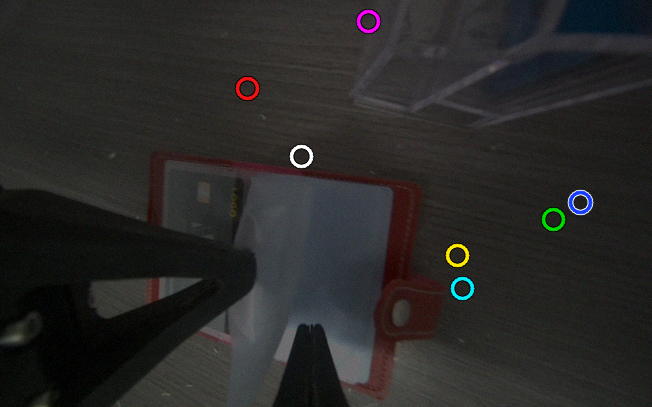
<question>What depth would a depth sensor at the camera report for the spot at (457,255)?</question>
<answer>10.7 cm</answer>
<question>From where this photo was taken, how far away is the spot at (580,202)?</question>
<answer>9.4 cm</answer>
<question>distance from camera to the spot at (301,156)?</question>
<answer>12.5 cm</answer>
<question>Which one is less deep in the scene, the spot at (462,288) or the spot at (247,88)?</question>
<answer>The spot at (462,288)</answer>
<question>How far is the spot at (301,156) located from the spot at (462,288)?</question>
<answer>10.0 cm</answer>
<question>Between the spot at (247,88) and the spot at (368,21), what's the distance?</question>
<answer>7.2 cm</answer>
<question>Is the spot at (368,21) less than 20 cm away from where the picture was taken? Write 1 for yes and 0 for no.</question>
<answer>1</answer>
